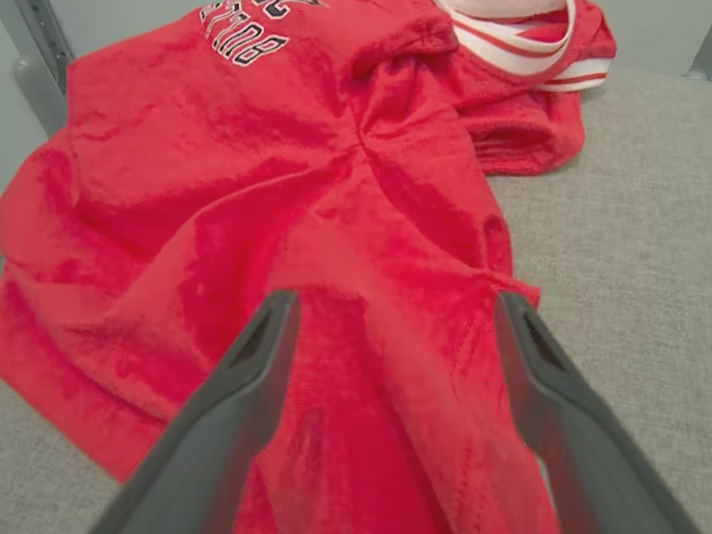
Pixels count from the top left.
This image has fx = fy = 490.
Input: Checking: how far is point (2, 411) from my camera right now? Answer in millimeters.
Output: Approx. 187 mm.
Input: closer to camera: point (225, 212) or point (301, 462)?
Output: Point (301, 462).
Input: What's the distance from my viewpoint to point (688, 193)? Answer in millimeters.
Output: Approx. 234 mm.
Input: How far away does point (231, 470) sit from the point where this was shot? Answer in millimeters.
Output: Approx. 72 mm.
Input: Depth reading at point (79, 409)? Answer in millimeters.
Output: Approx. 165 mm.
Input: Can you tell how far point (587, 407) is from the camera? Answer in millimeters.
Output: Approx. 72 mm.
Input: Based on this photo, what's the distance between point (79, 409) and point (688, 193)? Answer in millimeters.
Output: Approx. 284 mm.
